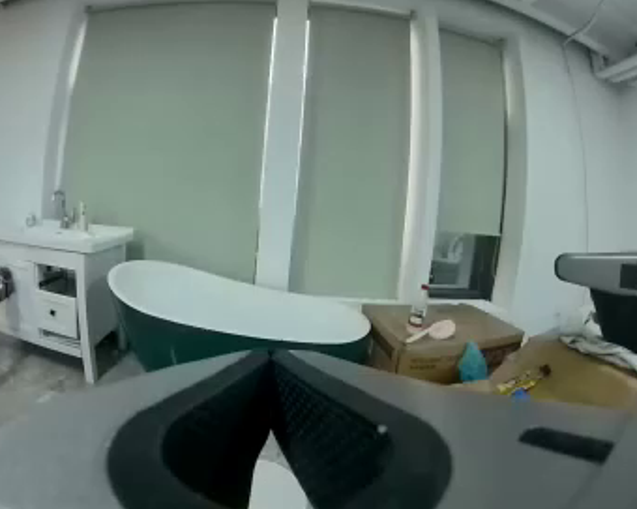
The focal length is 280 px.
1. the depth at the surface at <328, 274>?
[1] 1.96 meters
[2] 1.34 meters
[1]
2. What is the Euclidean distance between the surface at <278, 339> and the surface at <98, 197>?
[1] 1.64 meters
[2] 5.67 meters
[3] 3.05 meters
[1]
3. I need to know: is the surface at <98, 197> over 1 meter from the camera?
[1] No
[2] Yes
[2]
